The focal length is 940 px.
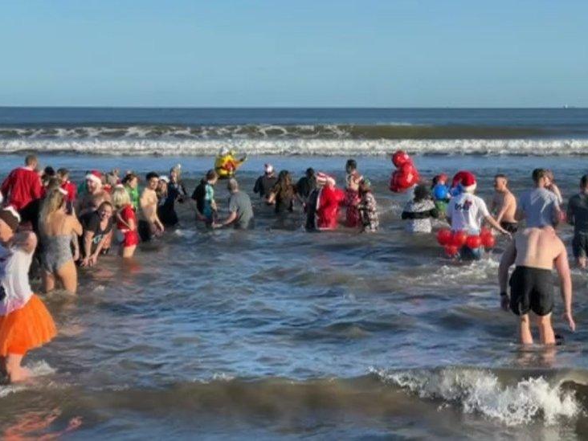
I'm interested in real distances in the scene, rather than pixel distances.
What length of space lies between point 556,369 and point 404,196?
14360 mm

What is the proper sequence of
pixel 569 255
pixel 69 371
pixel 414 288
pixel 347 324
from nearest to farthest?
pixel 69 371
pixel 347 324
pixel 414 288
pixel 569 255

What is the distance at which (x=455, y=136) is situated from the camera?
5047cm

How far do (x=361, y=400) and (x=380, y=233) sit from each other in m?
9.36

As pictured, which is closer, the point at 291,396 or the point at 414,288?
the point at 291,396

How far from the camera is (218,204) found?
20824mm

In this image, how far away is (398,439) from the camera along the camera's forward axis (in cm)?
652

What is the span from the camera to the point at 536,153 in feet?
122

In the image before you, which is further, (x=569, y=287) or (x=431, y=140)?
(x=431, y=140)

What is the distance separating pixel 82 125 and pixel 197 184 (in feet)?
140

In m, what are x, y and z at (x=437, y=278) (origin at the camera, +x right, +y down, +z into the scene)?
(1.92, 0.77, 12.60)

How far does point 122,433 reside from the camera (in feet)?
22.0

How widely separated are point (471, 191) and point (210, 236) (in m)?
5.40

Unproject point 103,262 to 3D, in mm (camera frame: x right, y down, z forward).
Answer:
(-2772, 607, 13699)

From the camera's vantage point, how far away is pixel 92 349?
356 inches

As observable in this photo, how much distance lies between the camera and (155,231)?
16.0 metres

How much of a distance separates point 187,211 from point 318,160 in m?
14.5

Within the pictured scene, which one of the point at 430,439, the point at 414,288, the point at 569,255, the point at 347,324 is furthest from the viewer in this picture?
the point at 569,255

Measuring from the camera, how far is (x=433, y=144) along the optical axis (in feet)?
143

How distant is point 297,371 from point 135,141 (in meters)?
35.8

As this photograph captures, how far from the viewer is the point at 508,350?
8.87 meters

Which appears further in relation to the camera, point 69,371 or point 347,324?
point 347,324

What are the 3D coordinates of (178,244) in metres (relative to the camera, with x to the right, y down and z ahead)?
(-1.93, 0.40, 15.80)
